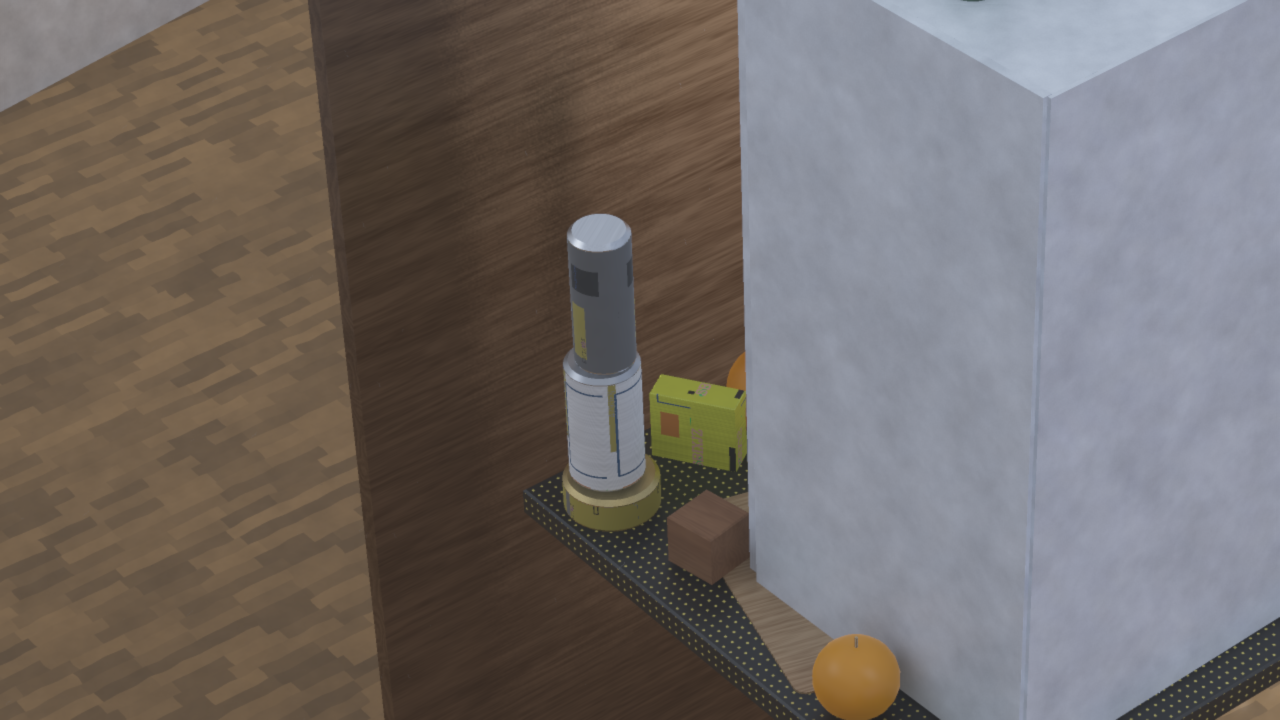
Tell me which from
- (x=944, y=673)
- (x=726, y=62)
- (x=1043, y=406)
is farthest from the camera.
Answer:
(x=726, y=62)

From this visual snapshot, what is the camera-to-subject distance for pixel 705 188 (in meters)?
3.432

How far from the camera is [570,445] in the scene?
9.906 ft

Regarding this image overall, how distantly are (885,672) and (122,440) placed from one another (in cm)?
204.0

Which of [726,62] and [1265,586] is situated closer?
[1265,586]

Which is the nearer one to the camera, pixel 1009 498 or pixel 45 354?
pixel 1009 498

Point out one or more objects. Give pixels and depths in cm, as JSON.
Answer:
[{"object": "can", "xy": [602, 294], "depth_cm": 290.6}]

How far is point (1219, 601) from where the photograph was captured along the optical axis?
2845 millimetres

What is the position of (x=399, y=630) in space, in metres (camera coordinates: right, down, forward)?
(-0.236, 0.266, 3.456)

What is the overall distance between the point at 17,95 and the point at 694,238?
2.124 m

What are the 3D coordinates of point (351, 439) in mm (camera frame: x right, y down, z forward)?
(-379, 104, 4621)

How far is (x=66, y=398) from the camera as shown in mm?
4715

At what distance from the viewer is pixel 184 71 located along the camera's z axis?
5.373m

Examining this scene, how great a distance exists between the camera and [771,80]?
2654 millimetres

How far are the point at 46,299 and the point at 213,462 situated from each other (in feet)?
1.526

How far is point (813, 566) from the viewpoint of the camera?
2.894 meters

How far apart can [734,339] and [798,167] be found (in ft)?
2.956

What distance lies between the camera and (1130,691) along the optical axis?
2.820 metres
